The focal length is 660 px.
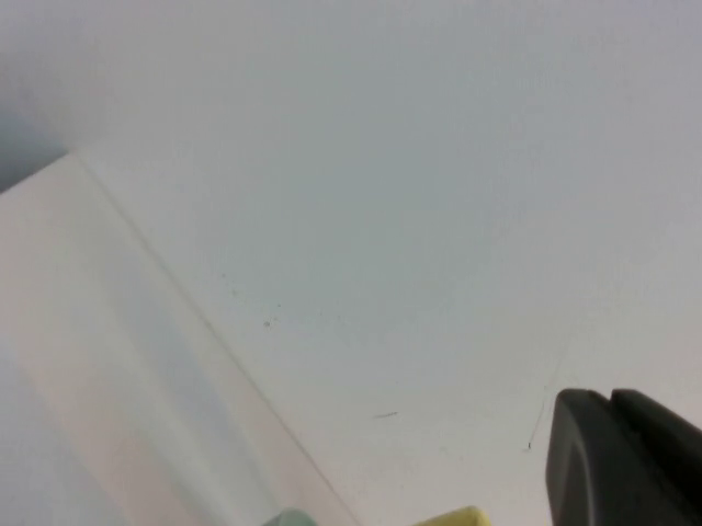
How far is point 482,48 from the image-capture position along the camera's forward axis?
399 mm

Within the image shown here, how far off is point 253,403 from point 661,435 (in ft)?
1.76

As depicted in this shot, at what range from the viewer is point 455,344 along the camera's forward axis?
0.53 m

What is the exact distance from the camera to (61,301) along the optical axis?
41.2 centimetres

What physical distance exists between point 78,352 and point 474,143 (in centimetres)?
27.9

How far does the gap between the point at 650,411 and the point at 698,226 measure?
38.5cm

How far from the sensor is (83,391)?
0.39 meters

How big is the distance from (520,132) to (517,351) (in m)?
0.18

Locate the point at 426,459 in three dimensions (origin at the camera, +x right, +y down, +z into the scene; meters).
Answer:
(0.072, 0.170, 0.601)

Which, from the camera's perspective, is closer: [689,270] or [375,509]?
[689,270]

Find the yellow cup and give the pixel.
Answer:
[456, 518]

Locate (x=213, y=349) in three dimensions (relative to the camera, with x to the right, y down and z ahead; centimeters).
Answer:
(-11.7, 6.8, 58.4)

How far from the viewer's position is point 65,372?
379 millimetres

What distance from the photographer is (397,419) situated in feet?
1.90

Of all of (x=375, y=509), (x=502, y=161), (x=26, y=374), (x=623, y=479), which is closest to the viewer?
(x=623, y=479)

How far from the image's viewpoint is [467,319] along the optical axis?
20.09 inches

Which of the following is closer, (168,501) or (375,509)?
(168,501)

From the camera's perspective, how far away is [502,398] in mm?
547
